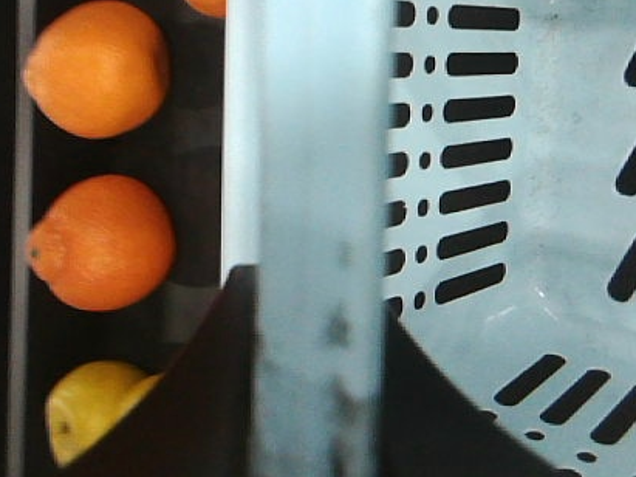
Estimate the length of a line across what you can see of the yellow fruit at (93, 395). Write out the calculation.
Real size: about 7.5 cm
Opposite edges: (50, 439), (126, 363)
Apparent size = sqrt((126 - 50)^2 + (439 - 363)^2) = 107 px
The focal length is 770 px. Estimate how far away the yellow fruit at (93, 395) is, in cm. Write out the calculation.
Distance = focal length * real size / apparent size = 770 * 7.5 / 107 = 54.0 cm
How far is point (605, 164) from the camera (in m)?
0.290
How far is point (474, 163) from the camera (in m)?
0.284
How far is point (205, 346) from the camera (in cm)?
9.0
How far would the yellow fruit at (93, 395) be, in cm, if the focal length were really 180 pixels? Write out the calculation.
Distance = focal length * real size / apparent size = 180 * 7.5 / 107 = 12.6 cm
